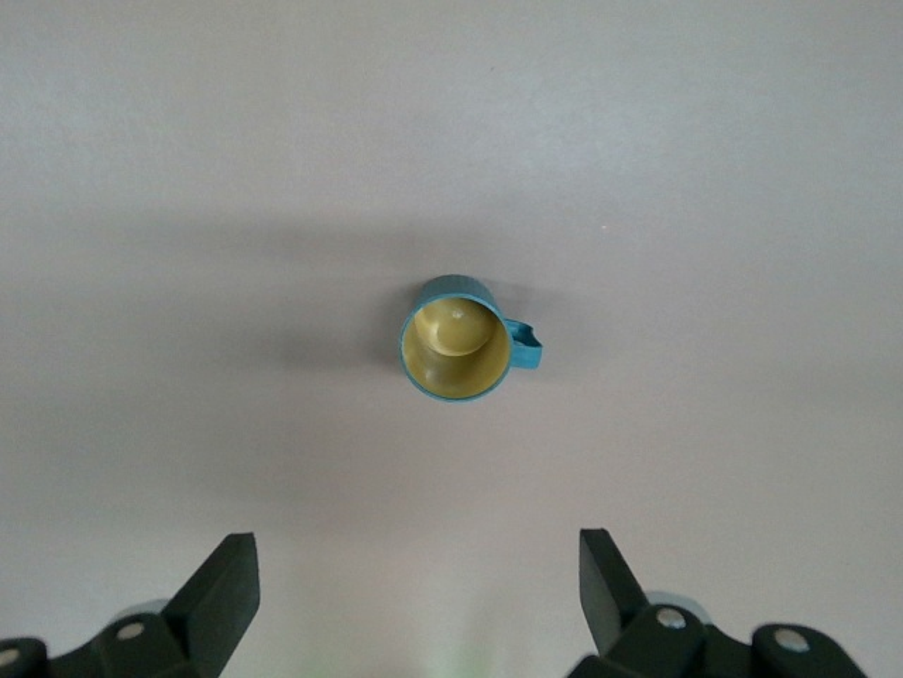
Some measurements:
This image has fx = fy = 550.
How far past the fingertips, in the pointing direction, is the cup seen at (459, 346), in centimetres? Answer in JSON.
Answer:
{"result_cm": 32.0}
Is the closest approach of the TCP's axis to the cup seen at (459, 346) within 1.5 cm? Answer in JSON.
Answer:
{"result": false}
